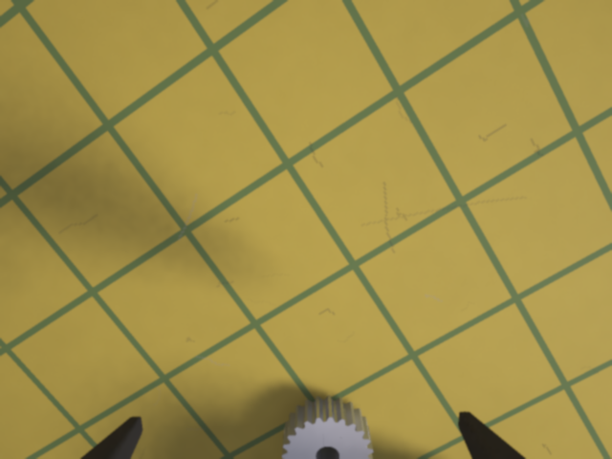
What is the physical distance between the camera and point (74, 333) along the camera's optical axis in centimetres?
17.6

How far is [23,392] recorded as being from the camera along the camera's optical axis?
0.600 ft

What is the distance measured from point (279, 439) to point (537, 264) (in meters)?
0.127

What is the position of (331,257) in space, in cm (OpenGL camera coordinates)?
(1.0, -1.1, -16.6)

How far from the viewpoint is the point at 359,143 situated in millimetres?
155

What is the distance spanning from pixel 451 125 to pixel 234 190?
80mm

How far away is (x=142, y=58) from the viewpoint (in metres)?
0.149

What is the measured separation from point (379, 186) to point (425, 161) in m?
0.018

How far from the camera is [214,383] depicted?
0.594ft

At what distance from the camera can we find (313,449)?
173mm

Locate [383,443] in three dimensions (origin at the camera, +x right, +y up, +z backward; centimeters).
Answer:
(3.3, -9.1, -18.8)

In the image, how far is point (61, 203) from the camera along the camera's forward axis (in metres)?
0.162

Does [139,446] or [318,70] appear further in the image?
[139,446]

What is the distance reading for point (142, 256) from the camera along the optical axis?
0.167 meters

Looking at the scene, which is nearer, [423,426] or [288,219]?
[288,219]

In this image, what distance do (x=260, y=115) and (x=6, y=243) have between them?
4.25 inches

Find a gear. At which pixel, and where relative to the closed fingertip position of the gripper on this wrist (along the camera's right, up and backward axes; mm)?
(327, 430), offset (10, -24, -46)

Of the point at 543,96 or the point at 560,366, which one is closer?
the point at 543,96
